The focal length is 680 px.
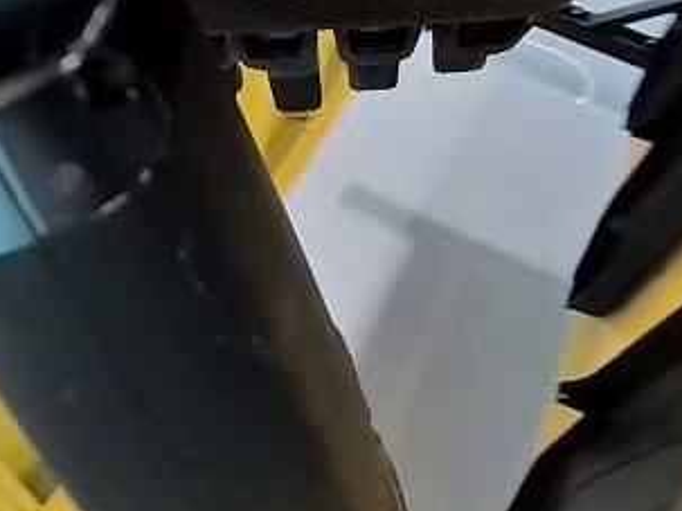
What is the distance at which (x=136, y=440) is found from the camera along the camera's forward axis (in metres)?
0.065

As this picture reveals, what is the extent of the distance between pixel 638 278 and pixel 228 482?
557 mm

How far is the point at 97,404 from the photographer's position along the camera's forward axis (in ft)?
0.204

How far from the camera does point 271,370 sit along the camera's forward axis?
2.68 inches

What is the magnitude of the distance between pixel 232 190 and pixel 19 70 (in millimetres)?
21

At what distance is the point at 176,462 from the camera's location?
0.223ft

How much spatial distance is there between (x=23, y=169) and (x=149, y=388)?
2.3cm

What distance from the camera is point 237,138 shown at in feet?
0.213

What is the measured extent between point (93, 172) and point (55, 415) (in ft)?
0.081

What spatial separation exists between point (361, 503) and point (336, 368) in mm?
17

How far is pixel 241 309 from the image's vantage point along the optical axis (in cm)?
6.5

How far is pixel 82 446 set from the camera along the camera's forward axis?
65mm

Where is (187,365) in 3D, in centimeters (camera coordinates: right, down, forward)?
(-1.4, 1.0, 6.3)

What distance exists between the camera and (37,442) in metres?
0.067

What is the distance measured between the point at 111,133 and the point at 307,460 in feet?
0.134

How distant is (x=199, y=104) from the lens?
0.060m

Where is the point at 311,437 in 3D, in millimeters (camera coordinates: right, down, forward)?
(-3, 20, 74)

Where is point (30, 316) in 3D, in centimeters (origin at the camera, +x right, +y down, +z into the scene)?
(-2.7, 0.5, 5.7)

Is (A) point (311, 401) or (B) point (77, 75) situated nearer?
(B) point (77, 75)
